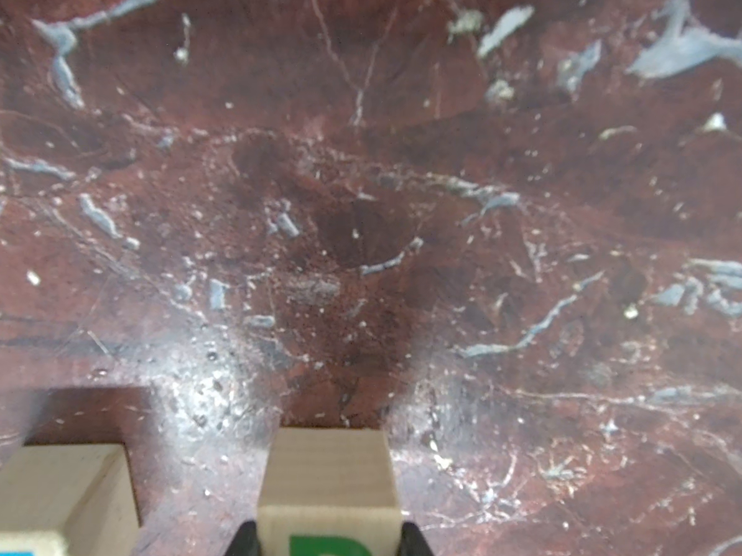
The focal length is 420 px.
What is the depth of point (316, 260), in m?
0.100
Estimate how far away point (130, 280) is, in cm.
10.2
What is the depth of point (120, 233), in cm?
9.8
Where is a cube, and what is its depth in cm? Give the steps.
Location: (330, 516)
Edges: (257, 527), (401, 531)
Size in pixels = sqrt((401 - 257)^2 + (531 - 527)^2) = 144 px
True size ≈ 2.9 cm
Distance from the camera = focal length * true size / size in pixels = 420 * 2.9 / 144 = 8.5 cm
